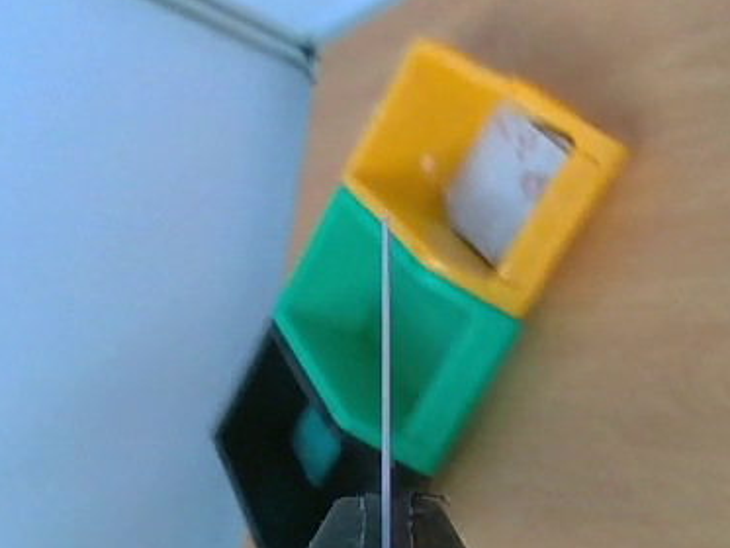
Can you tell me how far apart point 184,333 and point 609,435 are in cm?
48.4

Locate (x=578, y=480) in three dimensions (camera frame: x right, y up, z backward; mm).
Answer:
(123, -118, -439)

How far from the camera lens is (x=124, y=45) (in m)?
0.782

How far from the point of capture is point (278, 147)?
0.880 m

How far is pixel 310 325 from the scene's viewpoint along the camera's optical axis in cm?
60.3

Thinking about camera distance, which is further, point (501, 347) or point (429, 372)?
point (429, 372)

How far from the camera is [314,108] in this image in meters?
0.816

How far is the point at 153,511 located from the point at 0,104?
0.409 m

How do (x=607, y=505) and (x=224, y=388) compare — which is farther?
(x=224, y=388)

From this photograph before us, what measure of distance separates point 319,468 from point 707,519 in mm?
321

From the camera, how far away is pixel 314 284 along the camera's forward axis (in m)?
0.601

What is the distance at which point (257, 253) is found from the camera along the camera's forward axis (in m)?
0.851

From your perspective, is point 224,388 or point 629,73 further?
point 224,388

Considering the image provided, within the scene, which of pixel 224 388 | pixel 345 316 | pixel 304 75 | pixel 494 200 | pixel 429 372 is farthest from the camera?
pixel 304 75

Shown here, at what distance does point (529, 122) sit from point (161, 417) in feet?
1.545

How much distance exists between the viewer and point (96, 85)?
76.0 cm

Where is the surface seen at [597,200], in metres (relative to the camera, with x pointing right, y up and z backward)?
(0.146, 0.046, -0.478)

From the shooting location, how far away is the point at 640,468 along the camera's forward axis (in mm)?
410

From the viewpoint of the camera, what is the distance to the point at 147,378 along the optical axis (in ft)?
2.506

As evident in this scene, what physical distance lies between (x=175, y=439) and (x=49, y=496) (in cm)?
12.6

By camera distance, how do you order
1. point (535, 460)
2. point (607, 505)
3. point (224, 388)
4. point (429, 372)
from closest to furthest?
point (607, 505) → point (535, 460) → point (429, 372) → point (224, 388)

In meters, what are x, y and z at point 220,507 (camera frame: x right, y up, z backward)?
(-0.148, -0.240, -0.796)

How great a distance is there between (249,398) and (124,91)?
35.2 cm
